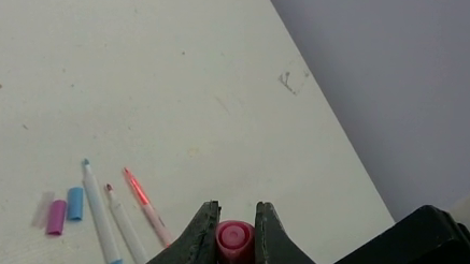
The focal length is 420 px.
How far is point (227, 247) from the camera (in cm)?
12.0
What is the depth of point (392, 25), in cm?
74.6
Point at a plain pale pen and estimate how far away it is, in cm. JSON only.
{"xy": [127, 233], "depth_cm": 40.9}
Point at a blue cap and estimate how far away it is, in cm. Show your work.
Pixel: (75, 203)
Edge pixels: (74, 187), (74, 221)
Size in the image = 221 - 187 = 34 px
Physical size: about 3.3 cm
Depth = focal length * physical size / size in the image = 420 * 3.3 / 34 = 40.8 cm
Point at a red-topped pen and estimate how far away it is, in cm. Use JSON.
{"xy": [143, 201], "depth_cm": 43.9}
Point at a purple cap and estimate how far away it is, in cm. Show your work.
Pixel: (56, 217)
Edge pixels: (53, 236), (59, 198)
Size in the image = sqrt((59 - 53)^2 + (236 - 198)^2) = 38 px
Physical size: about 3.4 cm
Depth = focal length * physical size / size in the image = 420 * 3.4 / 38 = 37.6 cm
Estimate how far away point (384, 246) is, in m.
0.197
